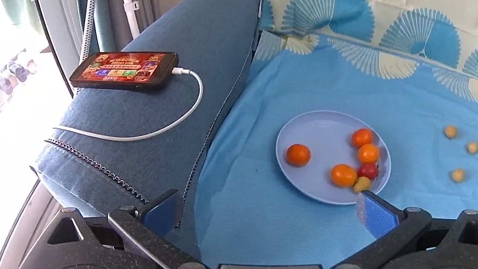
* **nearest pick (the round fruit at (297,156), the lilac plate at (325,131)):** the round fruit
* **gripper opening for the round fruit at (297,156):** 3.8 cm
